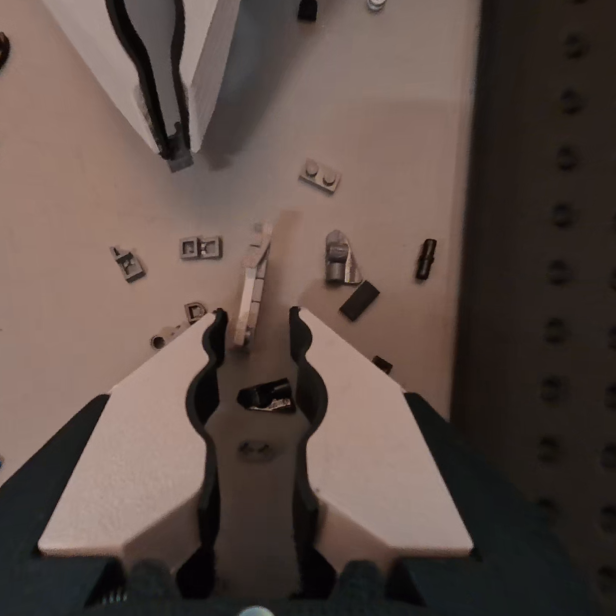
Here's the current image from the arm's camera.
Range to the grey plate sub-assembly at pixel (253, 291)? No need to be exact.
16 cm.
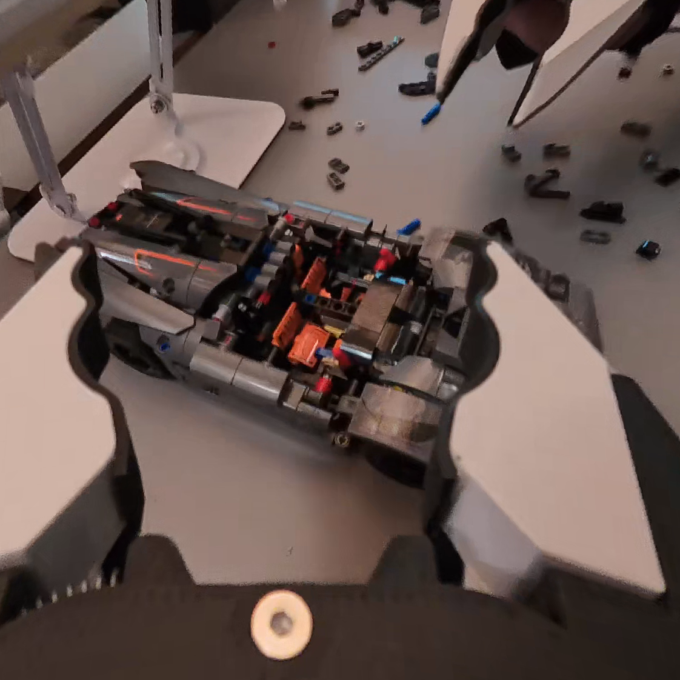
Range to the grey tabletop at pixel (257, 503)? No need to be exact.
25 cm.
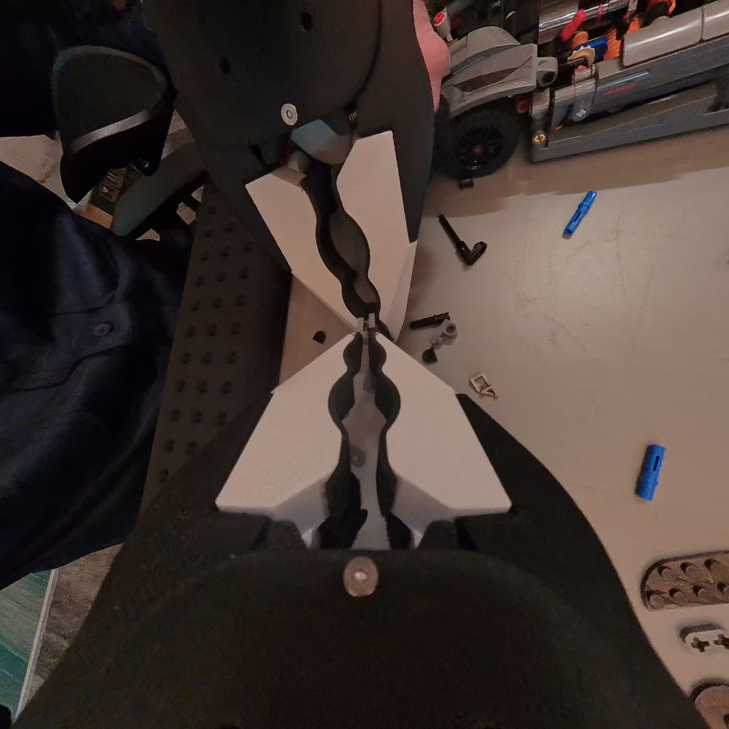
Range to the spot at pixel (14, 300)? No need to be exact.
23 cm.
